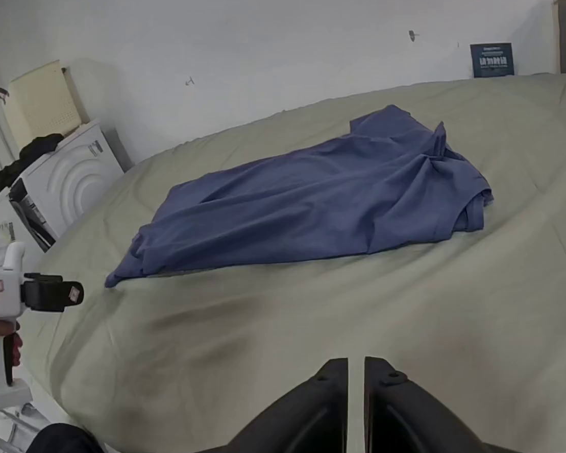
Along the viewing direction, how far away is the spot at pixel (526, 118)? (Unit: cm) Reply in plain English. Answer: The camera sees the spot at pixel (526, 118) at a depth of 40.9 cm.
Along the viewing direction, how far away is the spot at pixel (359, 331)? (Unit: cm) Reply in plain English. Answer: The camera sees the spot at pixel (359, 331) at a depth of 24.1 cm.
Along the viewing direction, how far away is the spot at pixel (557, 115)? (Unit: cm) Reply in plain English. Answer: The camera sees the spot at pixel (557, 115) at a depth of 37.6 cm.
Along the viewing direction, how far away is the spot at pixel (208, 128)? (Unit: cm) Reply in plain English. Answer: The camera sees the spot at pixel (208, 128) at a depth of 136.3 cm.
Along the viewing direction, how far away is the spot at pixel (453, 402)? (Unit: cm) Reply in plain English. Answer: The camera sees the spot at pixel (453, 402) at a depth of 15.7 cm.
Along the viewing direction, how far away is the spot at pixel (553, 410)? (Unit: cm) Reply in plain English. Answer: The camera sees the spot at pixel (553, 410) at a depth of 11.0 cm.
